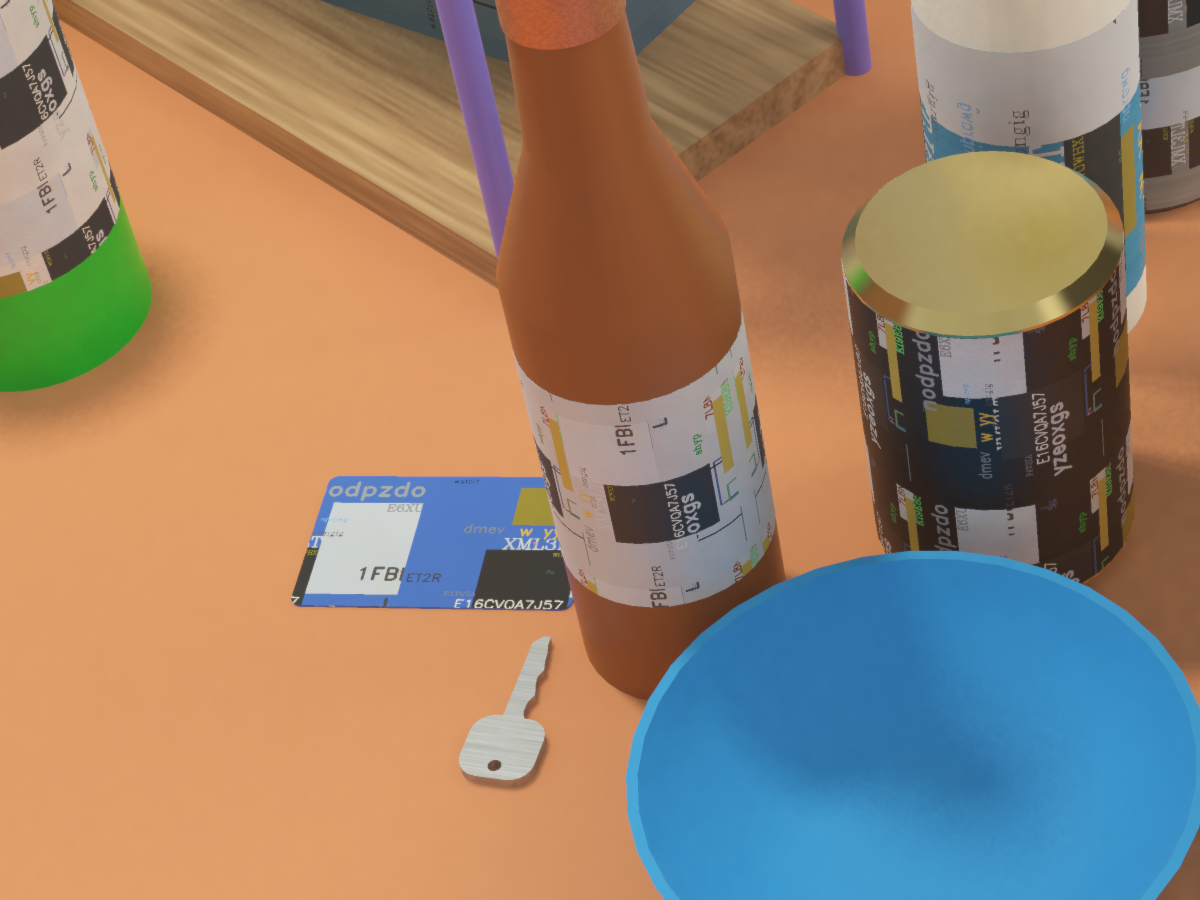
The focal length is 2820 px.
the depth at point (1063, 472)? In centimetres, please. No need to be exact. Roughly 76 centimetres from the viewpoint.
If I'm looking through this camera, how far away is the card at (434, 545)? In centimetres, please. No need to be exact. Maybe 85 centimetres.
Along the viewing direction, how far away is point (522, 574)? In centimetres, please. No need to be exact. About 83 centimetres.
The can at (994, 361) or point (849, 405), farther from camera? Point (849, 405) is the more distant one.
